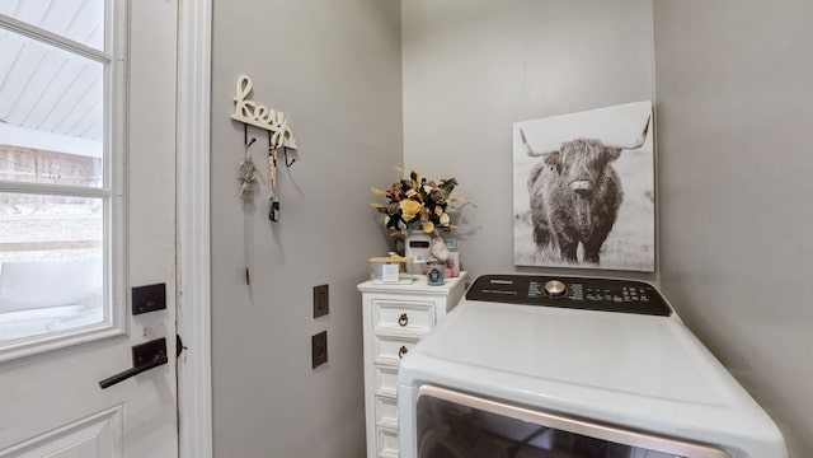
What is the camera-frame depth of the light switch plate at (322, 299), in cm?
125.2
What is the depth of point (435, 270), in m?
1.276
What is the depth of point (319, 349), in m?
1.236
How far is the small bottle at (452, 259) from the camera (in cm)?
146.9
